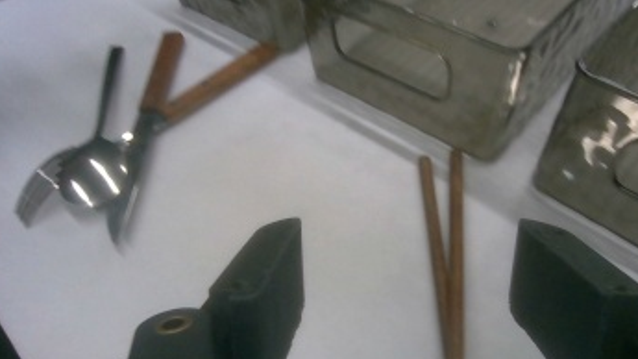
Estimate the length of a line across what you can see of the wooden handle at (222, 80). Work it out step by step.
Real span ≈ 9.9 cm
Opposite edges: (164, 118), (274, 46)
Apparent span = sqrt((274 - 164)^2 + (118 - 46)^2) = 131 px
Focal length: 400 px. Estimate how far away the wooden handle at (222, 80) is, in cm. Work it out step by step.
Distance from the camera = focal length * real span / apparent span = 400 * 9.9 / 131 = 30.2 cm
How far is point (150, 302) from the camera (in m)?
0.204
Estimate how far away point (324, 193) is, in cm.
23.6
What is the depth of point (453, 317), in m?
0.186
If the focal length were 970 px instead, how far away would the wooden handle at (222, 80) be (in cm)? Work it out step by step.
Distance from the camera = focal length * real span / apparent span = 970 * 9.9 / 131 = 73.3 cm
